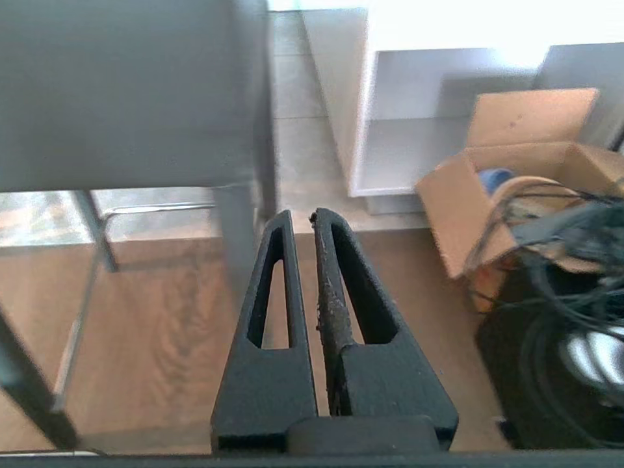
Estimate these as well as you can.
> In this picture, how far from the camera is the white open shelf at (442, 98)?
Looks like 117.3 cm.
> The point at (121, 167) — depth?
Roughly 32.5 cm.
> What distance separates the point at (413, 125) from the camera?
The camera is 116.2 cm from the point at (413, 125).
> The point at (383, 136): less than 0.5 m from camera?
No.
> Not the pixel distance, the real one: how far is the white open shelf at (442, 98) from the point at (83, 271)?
Roughly 101.3 cm.
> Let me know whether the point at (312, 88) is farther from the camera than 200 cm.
No.
